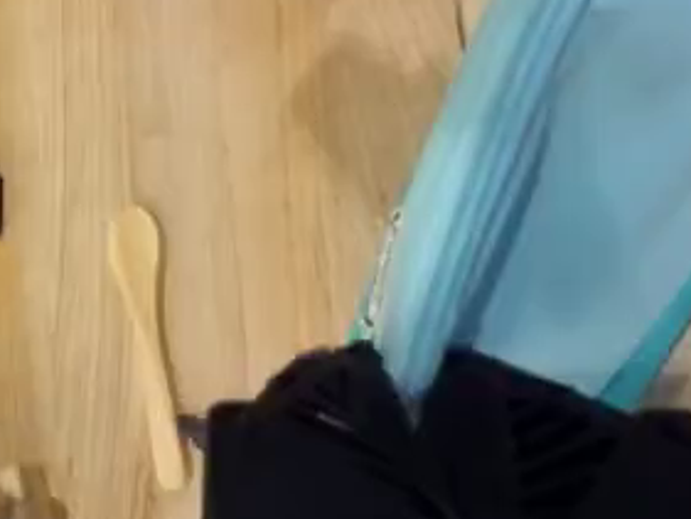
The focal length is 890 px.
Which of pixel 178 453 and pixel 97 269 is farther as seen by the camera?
pixel 97 269

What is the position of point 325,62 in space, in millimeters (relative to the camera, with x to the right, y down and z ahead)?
(-8, -70, 327)

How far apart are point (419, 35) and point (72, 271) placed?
16.4 centimetres

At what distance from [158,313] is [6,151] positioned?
0.395 ft

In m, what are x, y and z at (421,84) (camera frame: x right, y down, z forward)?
(0.024, -0.058, 0.311)

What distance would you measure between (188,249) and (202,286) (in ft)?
0.05

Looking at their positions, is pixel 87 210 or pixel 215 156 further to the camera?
pixel 87 210

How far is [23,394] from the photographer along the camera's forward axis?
35.7cm

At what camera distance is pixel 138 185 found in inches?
13.87

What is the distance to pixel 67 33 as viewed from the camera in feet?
1.27

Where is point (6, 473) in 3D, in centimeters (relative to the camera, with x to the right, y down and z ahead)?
(-13.2, 8.4, 33.2)

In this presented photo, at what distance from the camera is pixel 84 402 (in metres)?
0.34

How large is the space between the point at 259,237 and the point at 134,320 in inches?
2.35

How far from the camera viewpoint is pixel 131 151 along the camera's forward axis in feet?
1.17

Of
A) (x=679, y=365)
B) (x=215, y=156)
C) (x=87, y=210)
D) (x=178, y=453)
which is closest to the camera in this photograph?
(x=679, y=365)

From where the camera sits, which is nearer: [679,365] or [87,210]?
[679,365]

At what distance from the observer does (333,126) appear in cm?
32.1

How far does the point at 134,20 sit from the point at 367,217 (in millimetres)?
143

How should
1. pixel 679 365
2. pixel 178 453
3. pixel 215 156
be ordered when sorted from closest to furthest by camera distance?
pixel 679 365
pixel 178 453
pixel 215 156

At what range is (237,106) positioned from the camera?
340 millimetres

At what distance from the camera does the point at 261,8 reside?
344 millimetres

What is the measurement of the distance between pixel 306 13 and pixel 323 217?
0.257 feet

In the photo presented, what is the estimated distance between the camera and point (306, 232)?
0.32m
